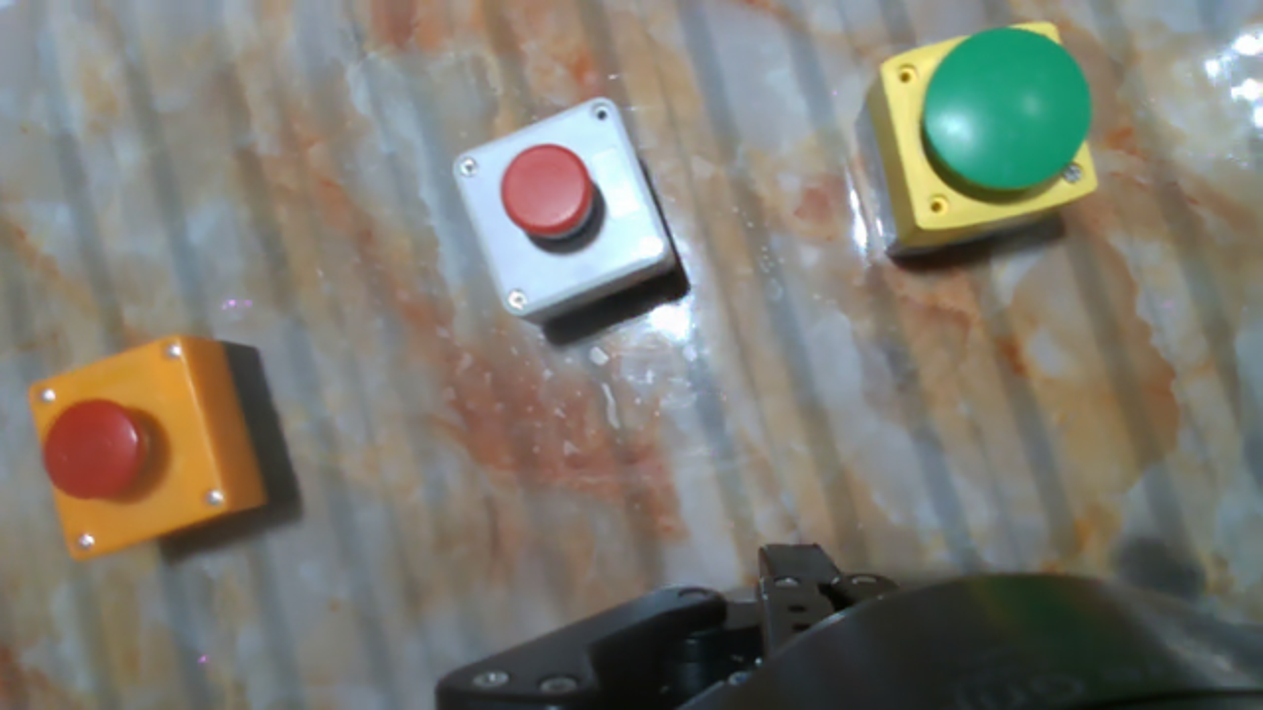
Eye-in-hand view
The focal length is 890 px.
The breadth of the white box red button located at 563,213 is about 72 millimetres.
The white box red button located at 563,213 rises 97 millimetres from the work surface.
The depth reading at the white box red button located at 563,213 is 331 millimetres.
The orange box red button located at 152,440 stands 86 millimetres high.
